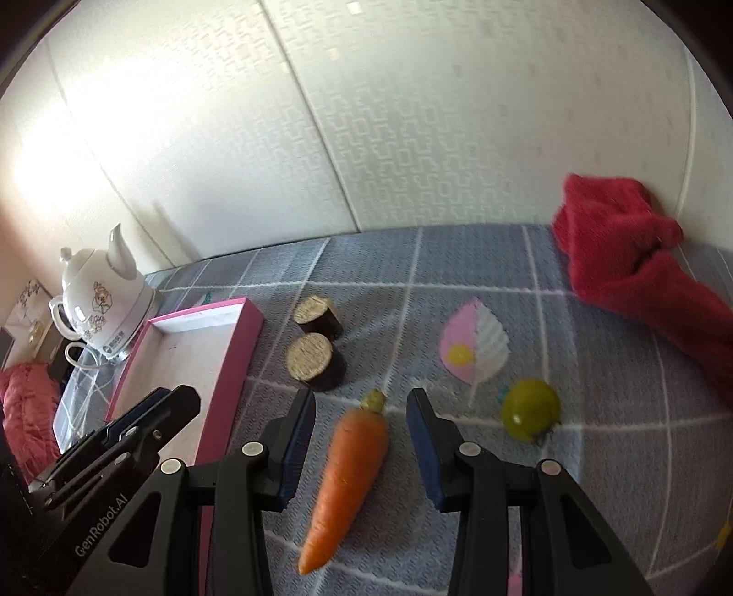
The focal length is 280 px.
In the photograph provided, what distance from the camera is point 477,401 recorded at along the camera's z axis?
0.154 meters

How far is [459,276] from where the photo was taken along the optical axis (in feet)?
0.712

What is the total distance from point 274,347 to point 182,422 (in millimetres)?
119

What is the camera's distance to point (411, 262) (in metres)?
0.244

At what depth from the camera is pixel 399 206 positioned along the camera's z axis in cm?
26.9

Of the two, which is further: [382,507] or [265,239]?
[265,239]

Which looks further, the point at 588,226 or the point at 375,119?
the point at 375,119

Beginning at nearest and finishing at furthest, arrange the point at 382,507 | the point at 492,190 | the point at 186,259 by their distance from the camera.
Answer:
the point at 382,507 → the point at 492,190 → the point at 186,259

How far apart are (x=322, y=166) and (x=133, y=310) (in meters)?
0.335

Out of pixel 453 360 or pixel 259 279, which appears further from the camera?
pixel 259 279

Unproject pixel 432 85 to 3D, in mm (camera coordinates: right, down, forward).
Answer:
(57, -186, 160)

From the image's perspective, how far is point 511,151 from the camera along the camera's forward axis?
7.29 inches

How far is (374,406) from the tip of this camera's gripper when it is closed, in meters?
0.027

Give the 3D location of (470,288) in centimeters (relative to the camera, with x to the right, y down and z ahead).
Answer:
(8.5, -2.4, 20.6)

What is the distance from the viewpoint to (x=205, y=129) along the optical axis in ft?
0.733

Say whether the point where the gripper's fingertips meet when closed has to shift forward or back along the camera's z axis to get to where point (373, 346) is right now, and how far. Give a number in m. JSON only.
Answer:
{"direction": "forward", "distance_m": 0.073}

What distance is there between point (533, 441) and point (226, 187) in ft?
1.244

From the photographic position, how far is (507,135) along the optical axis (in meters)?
0.175

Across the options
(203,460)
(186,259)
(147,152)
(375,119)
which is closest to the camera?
(203,460)

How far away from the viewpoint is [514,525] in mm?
103

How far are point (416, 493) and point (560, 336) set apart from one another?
0.453 feet

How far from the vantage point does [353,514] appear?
0.123 m

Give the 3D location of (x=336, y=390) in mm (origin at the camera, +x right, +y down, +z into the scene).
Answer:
(-16, 48, 189)

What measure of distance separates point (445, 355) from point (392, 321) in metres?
0.050

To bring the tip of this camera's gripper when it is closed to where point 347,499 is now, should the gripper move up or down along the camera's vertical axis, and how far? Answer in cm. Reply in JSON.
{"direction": "down", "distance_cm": 5.5}

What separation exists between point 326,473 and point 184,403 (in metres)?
0.085

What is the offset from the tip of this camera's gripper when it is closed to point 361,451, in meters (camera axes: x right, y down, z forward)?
(0.000, 0.031, 0.004)
